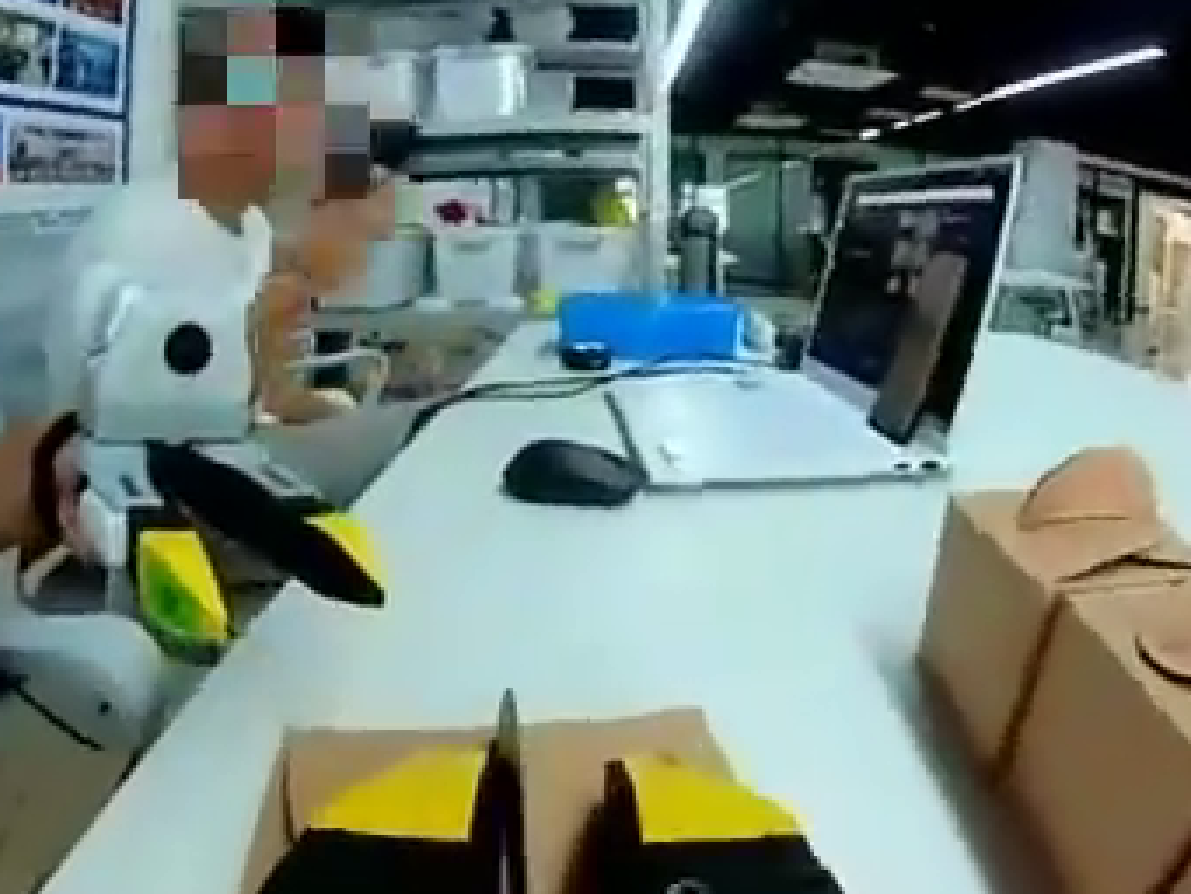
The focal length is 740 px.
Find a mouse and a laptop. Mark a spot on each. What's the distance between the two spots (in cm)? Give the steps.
Mouse: pixel (571, 473), depth ≈ 50.8 cm
Laptop: pixel (836, 361), depth ≈ 75.6 cm
Difference in the image plane ≈ 31.1 cm
Depth difference = 75.6 - 50.8 = 24.8 cm
Straight-line distance = √(difference in the image plane² + depth difference²) = √(31.1² + 24.8²) = 39.8 cm
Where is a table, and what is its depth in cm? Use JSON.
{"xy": [819, 581], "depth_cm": 38.5}
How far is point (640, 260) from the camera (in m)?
2.10
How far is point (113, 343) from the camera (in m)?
0.27
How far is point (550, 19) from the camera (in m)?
3.37
